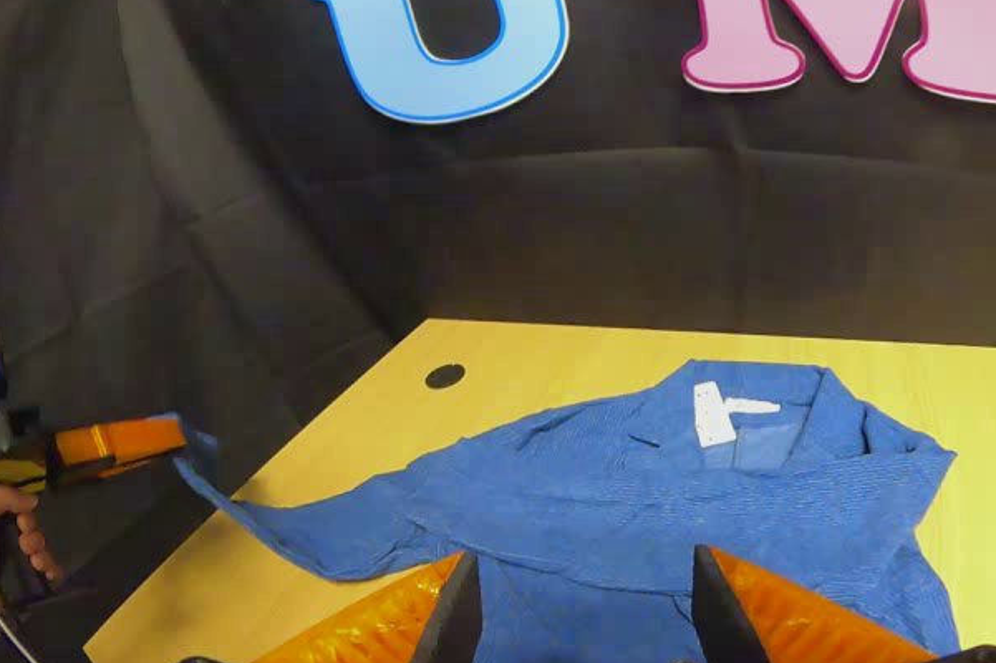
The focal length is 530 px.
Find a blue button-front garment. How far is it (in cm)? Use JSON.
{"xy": [585, 494], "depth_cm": 44.9}
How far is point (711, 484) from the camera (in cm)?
42.3
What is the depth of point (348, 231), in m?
0.74
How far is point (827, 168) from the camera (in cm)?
44.6
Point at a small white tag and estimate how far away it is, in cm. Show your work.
Pixel: (711, 408)
Endpoints: (694, 415), (777, 410)
Span in the image = √((777 − 694)² + (415 − 410)²) = 83 px
Actual span ≈ 8.3 cm
Distance from the camera = focal length × actual span / span in the image = 530 × 8.3 / 83 = 53.0 cm
